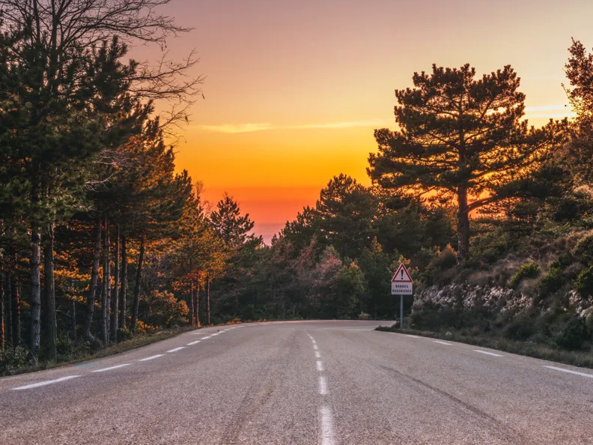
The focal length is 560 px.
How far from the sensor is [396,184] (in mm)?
35153

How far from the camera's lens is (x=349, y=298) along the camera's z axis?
75875mm

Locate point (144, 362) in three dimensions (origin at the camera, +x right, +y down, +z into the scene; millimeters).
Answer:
(-3104, 2871, 11809)

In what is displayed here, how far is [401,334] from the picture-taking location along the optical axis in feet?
88.3

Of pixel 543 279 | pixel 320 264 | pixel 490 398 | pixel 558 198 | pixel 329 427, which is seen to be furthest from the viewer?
pixel 320 264

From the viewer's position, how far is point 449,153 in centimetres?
3408

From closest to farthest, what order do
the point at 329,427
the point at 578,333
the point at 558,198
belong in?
the point at 329,427, the point at 578,333, the point at 558,198

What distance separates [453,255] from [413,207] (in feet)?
14.7

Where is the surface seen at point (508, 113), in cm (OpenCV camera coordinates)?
(1258, -645, 3272)

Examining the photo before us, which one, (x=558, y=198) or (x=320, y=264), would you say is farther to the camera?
(x=320, y=264)

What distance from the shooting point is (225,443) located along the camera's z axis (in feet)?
14.7

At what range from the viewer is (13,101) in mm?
15874

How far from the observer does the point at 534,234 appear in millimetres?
31794

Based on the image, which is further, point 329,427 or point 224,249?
point 224,249

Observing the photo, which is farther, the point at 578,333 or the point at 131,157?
the point at 131,157

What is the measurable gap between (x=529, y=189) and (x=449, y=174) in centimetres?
462

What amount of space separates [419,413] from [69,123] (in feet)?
45.2

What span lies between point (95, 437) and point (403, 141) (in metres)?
31.8

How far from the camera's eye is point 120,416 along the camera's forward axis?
18.3 feet

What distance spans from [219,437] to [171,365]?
21.2 ft

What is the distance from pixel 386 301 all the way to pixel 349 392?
72610mm

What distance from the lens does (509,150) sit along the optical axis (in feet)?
107

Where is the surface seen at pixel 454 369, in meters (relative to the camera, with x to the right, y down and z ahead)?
(2.71, 2.51, 9.58)
